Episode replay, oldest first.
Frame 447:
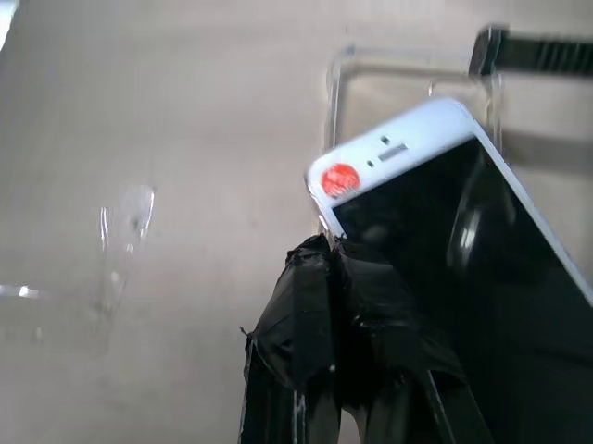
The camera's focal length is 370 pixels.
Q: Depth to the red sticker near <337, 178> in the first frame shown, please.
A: Its depth is about 0.112 m.
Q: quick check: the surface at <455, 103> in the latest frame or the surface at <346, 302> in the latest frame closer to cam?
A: Pretty sure it's the surface at <346, 302> in the latest frame.
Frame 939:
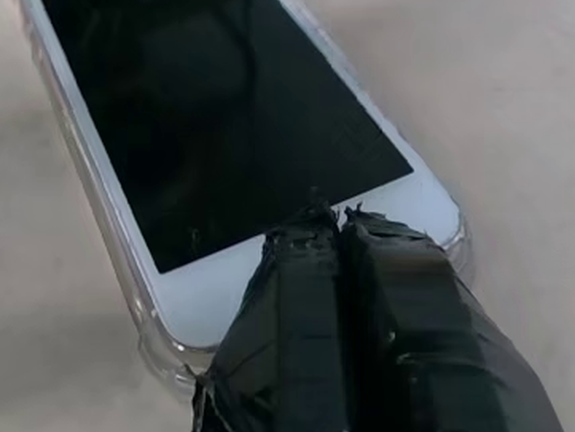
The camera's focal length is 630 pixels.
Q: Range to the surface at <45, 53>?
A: 0.121 m.
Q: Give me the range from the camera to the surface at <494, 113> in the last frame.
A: It's 0.121 m away.
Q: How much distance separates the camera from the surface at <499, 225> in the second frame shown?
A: I'd estimate 0.108 m.
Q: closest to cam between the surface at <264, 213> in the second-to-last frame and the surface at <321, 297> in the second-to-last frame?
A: The surface at <321, 297> in the second-to-last frame, it seems.
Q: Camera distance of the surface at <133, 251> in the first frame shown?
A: Approximately 0.117 m.
